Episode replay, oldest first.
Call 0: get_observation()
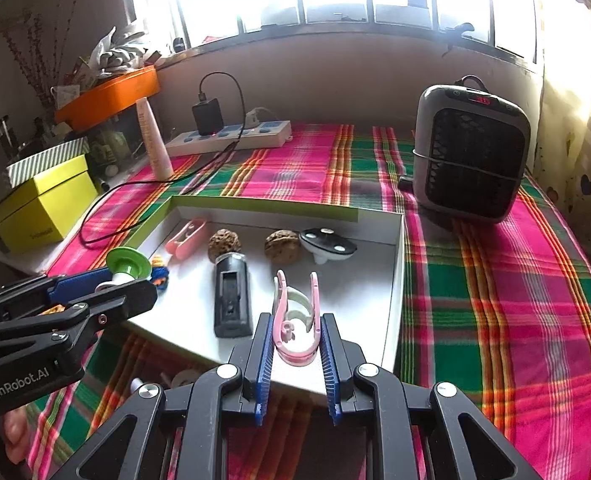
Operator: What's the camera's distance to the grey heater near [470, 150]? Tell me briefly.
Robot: Close to 7 inches.
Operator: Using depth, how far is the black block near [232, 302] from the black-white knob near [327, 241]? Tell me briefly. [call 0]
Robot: Around 3 inches.
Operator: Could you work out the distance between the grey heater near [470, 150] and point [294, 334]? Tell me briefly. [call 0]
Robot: Best guess: 8 inches.
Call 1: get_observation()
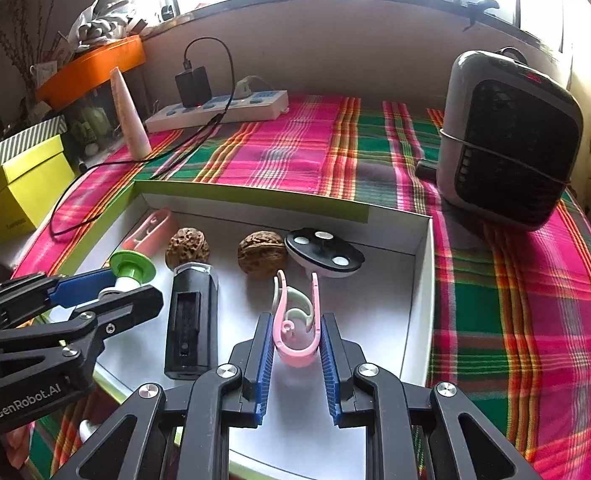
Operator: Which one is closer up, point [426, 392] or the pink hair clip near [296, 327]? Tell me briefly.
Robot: Point [426, 392].
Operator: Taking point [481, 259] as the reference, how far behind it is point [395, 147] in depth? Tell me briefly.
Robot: Looks like 4 inches.
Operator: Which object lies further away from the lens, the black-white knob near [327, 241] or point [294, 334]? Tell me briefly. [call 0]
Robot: It would be the black-white knob near [327, 241].
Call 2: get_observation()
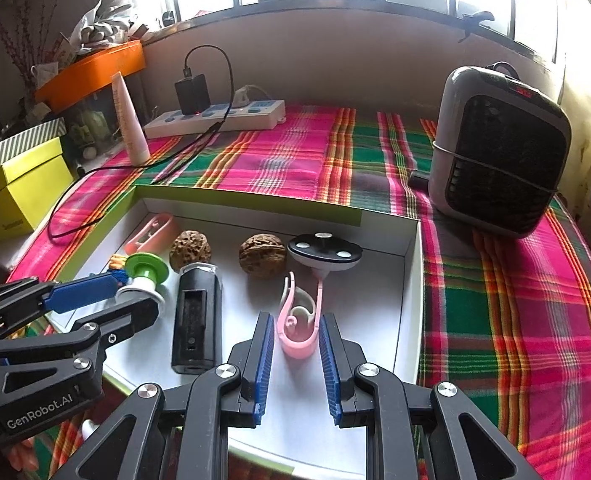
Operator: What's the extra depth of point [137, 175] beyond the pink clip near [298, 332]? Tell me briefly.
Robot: About 7 inches.
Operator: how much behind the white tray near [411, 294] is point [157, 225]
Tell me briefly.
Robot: Point [157, 225] is 2 inches farther back.
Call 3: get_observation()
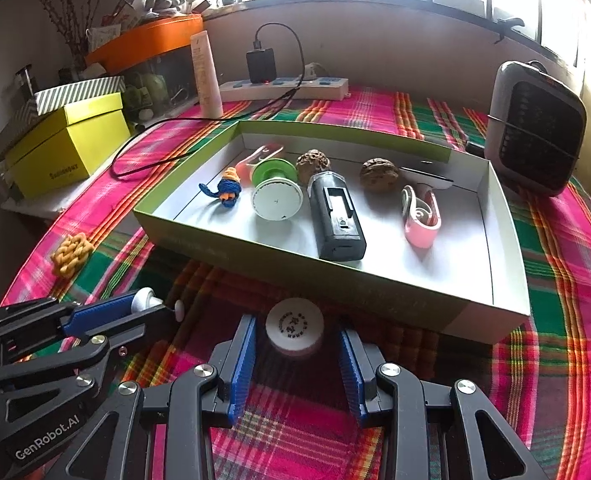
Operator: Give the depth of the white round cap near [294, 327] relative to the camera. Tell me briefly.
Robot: 4 inches.
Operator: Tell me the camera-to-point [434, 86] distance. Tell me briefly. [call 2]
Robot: It's about 15 inches away.
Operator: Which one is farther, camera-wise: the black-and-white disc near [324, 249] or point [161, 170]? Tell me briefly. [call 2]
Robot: Probably point [161, 170].
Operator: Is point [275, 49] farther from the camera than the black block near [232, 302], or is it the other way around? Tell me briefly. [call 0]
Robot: The more distant is point [275, 49].
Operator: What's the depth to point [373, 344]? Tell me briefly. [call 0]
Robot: Depth: 6 inches.
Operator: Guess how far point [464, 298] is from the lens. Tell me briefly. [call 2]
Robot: It's about 6 inches away.
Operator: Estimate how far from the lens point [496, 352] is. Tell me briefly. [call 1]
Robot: It's roughly 4 inches from the lens.
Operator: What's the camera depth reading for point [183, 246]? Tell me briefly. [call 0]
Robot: 9 inches from the camera.
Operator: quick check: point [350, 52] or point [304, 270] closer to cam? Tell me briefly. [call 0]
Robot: It's point [304, 270].
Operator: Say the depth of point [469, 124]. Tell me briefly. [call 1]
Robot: 5 inches from the camera.
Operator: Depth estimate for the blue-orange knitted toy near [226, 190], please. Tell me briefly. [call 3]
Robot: The blue-orange knitted toy near [226, 190] sits about 8 inches away.
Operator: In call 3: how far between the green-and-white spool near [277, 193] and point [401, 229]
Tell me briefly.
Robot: It's about 3 inches.
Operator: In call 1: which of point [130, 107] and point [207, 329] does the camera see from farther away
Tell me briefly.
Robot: Farther: point [130, 107]
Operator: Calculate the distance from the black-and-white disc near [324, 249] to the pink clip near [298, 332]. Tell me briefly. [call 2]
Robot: Around 2 inches, point to point.
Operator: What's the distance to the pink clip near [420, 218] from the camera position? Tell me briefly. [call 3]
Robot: Its depth is about 6 inches.
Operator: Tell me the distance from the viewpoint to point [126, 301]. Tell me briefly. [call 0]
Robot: Close to 4 inches.
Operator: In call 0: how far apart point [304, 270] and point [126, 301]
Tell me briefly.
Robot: I get 5 inches.
